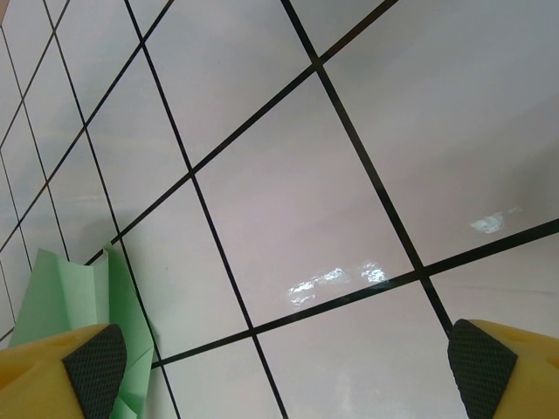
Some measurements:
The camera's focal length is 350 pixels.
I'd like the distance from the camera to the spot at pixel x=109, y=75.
approx. 26cm
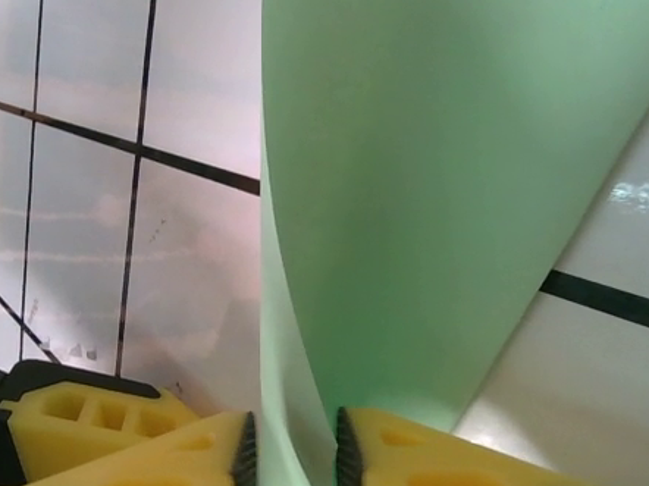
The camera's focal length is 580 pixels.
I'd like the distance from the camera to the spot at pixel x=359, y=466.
approx. 7cm
